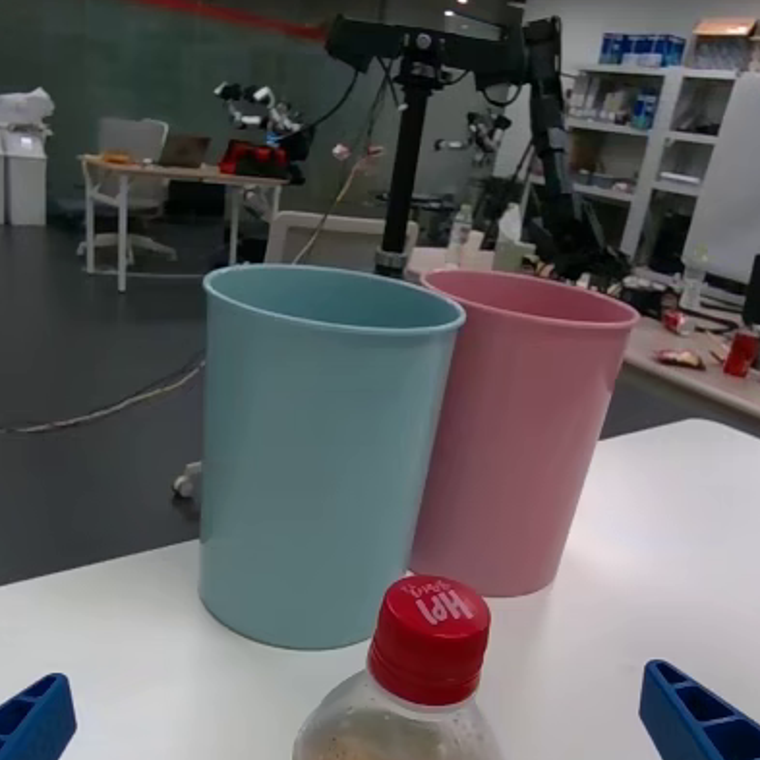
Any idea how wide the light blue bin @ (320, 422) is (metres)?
Around 0.144 metres across.
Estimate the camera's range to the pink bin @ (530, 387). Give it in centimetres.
Its depth is about 51.7 centimetres.
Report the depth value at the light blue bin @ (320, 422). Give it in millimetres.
Roughly 433 millimetres.
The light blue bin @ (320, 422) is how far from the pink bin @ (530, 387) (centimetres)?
It's about 16.5 centimetres.
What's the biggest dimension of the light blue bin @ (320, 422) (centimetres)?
Maybe 26.8 centimetres.
